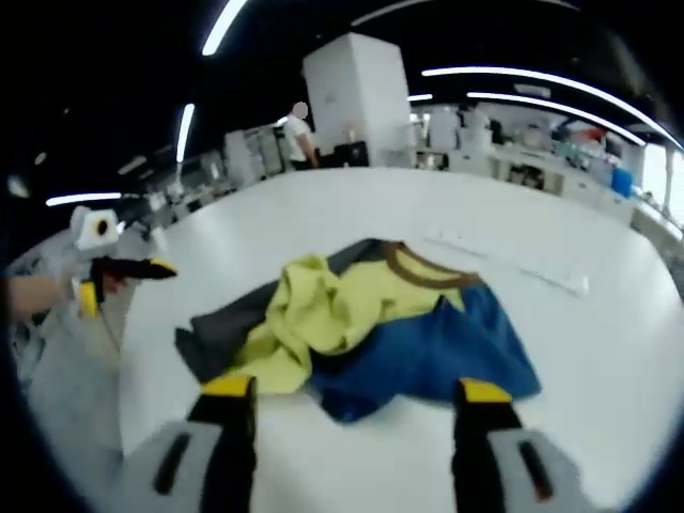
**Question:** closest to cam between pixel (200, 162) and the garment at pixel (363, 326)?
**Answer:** the garment at pixel (363, 326)

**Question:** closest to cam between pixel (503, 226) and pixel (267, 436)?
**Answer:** pixel (267, 436)

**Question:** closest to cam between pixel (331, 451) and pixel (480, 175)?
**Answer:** pixel (331, 451)

